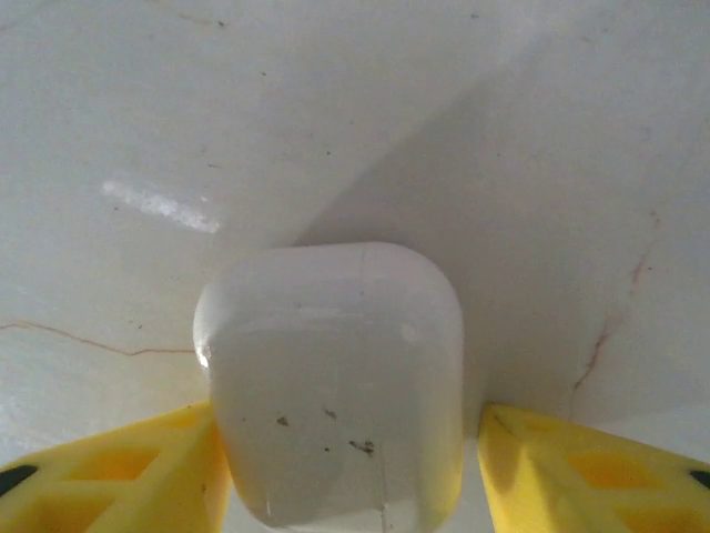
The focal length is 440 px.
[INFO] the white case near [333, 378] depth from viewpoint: 7 centimetres.
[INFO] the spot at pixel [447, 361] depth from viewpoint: 7 centimetres.
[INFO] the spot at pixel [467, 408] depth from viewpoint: 9 centimetres.
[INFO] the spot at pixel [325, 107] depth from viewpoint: 7 centimetres.
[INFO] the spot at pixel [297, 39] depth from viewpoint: 7 centimetres.
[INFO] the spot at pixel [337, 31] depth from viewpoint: 6 centimetres.
